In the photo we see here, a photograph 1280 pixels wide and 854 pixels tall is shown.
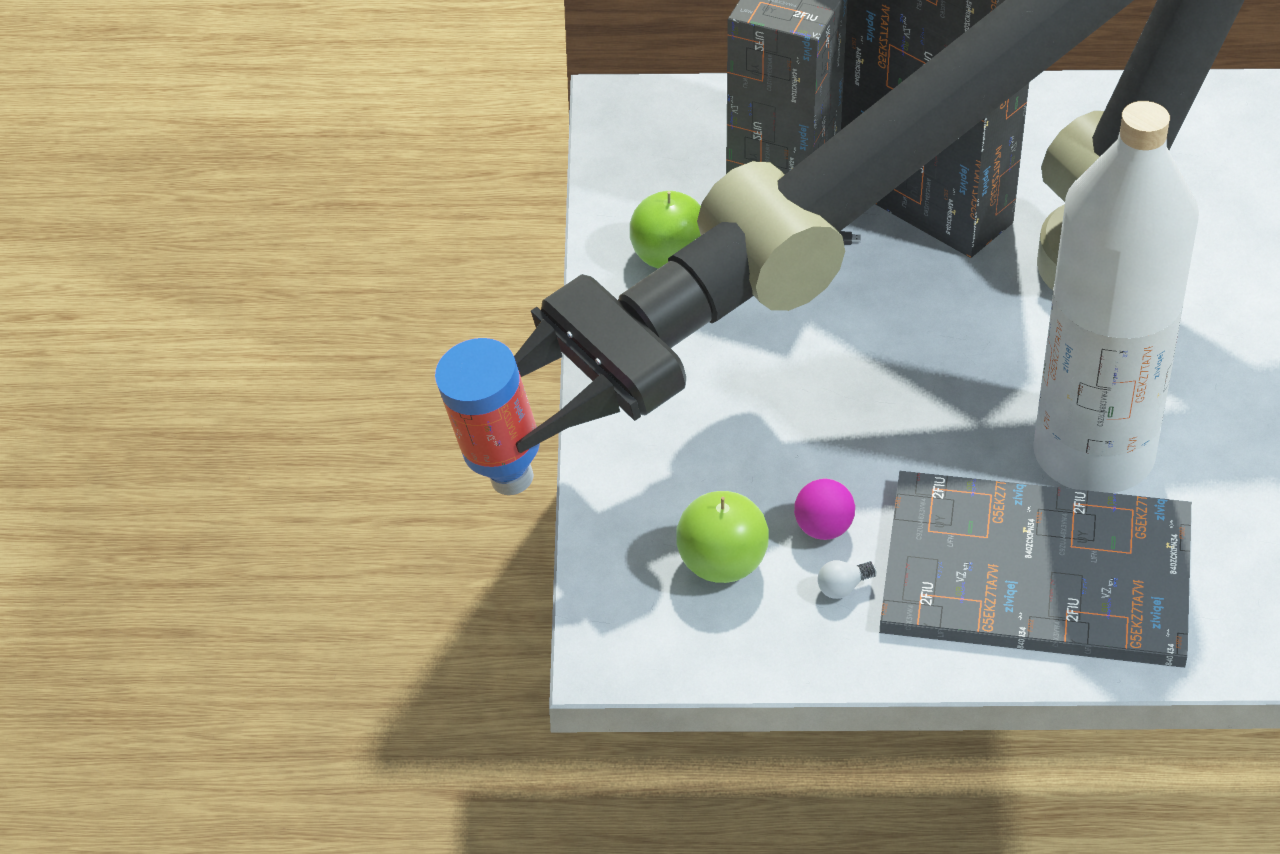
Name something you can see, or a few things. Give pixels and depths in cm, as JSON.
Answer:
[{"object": "ball", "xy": [824, 509], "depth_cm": 189.1}]

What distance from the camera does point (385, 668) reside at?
266.6 cm

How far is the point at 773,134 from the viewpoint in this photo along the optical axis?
2.066 m

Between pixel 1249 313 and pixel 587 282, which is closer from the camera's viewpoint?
pixel 587 282

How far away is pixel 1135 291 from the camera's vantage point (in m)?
1.805

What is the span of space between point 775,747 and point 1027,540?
0.740m

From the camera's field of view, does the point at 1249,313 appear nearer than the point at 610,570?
No

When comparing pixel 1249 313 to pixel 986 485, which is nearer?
pixel 986 485

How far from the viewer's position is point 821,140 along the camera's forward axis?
6.819 feet

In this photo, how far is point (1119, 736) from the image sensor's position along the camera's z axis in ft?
8.520

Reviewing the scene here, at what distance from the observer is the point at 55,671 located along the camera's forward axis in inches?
105.10

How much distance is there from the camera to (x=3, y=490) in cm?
283.7

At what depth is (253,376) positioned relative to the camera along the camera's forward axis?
2947mm

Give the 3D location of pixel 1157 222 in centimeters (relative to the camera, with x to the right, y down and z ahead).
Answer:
(33.6, -13.3, 177.5)

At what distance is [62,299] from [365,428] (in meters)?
0.405

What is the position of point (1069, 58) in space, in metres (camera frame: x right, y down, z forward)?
(0.384, -0.330, 2.447)

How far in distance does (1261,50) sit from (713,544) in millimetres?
877

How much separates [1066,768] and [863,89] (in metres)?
0.784
